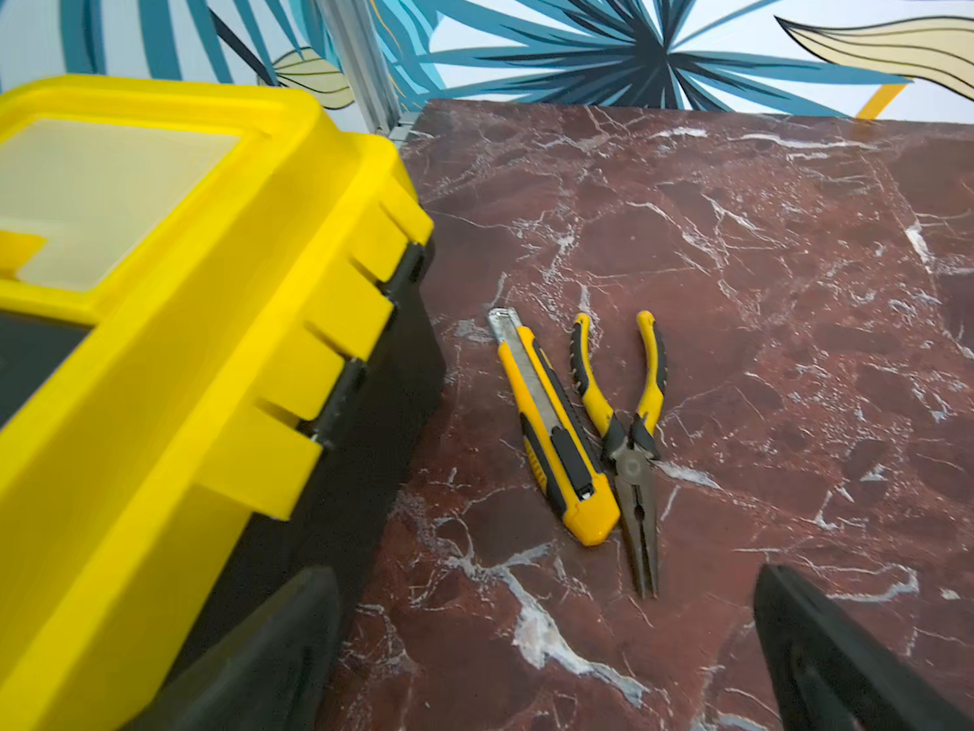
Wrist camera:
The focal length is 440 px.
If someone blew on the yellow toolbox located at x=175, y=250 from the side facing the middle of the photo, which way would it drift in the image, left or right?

left

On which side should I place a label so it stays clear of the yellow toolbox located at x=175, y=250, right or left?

right

